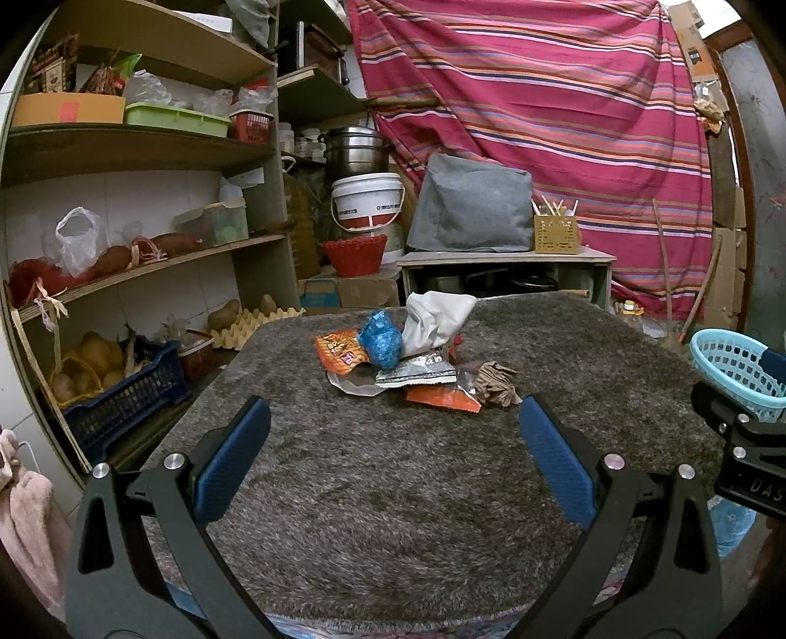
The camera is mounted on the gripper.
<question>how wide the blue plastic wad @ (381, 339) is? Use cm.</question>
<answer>4.2 cm.</answer>
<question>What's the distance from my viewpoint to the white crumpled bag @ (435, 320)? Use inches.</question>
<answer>13.3 in.</answer>
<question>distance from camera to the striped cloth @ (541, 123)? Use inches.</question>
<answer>41.9 in.</answer>
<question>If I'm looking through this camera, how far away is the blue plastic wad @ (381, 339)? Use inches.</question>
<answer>12.6 in.</answer>
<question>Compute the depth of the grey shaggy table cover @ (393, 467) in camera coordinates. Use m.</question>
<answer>0.246 m.</answer>
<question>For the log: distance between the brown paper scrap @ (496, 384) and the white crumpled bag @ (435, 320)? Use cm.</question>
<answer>9.8 cm.</answer>
